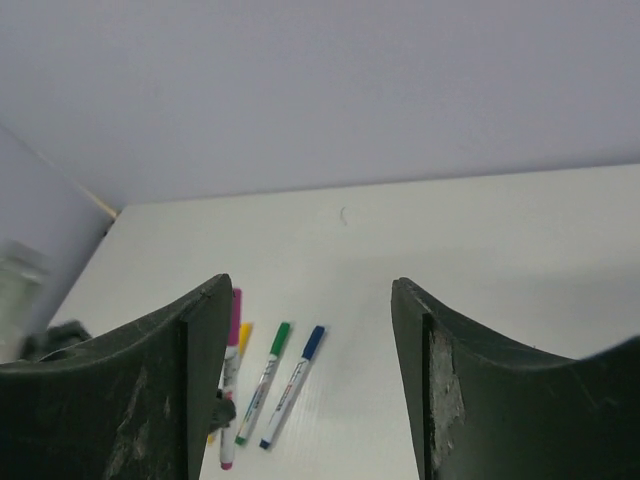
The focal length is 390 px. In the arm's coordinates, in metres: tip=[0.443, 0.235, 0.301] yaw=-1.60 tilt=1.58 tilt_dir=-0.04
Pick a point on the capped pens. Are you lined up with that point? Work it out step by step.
Capped pens: pixel (264, 382)
Going straight down, the gripper lands at: (433, 447)
Gap right in the picture: about -0.176 m
Gap up in the picture: about 0.079 m
Picture right, in the arm's axes = (cos(yaw), sin(yaw)) = (cos(-1.60), sin(-1.60)) = (-0.029, -1.000)
Picture up, in the arm's axes = (-sin(yaw), cos(yaw)) = (1.000, -0.029)
Move = gap right * picture right + gap up * picture up = -0.176 * (-0.029, -1.000) + 0.079 * (1.000, -0.029) = (0.084, 0.174) m
Target = tip + move = (0.443, 0.235) + (0.084, 0.174) = (0.527, 0.409) m
Distance to move = sqrt(0.084^2 + 0.174^2) = 0.193 m
Lined up (within 0.02 m)? 0.193 >= 0.02, so no
